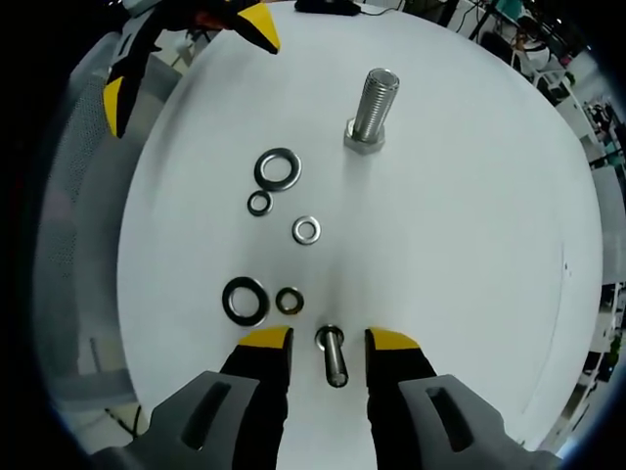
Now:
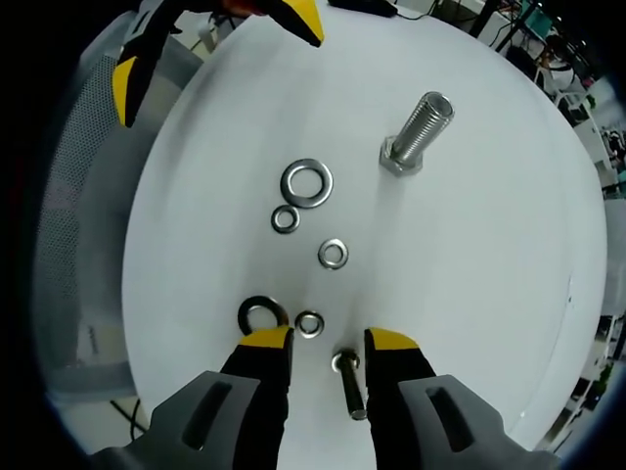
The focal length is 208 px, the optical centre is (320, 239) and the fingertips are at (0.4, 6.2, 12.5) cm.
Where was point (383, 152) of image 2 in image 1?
[346, 134]
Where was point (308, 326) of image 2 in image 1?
[289, 305]
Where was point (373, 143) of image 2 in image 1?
[337, 129]
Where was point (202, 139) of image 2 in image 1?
[185, 143]
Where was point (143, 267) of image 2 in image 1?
[137, 268]
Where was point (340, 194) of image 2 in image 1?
[310, 175]
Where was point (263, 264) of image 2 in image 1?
[243, 248]
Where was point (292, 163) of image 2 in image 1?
[264, 152]
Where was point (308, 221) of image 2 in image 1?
[281, 202]
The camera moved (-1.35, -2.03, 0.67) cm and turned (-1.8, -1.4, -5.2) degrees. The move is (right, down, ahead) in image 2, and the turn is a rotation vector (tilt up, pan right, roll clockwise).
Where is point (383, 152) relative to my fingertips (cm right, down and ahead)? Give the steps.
Match in image 1: (346, 134)
Lens distortion: too large to triangulate
Depth by eye ≈ 13.2 cm
Right of the camera ≈ 4.4 cm
Down from the camera ≈ -6.1 cm
Offset = (right, down, depth) - fingertips = (4.4, -6.1, 13.2) - (0.4, 6.2, 12.5) = (4.0, -12.3, 0.7) cm
Between the fingers? no
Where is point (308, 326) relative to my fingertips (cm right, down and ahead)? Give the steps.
Match in image 1: (289, 305)
Lens distortion: too large to triangulate
Depth by eye ≈ 12.9 cm
Right of the camera ≈ -0.8 cm
Down from the camera ≈ 5.8 cm
Offset = (right, down, depth) - fingertips = (-0.8, 5.8, 12.9) - (0.4, 6.2, 12.5) = (-1.2, -0.4, 0.4) cm
Between the fingers? yes
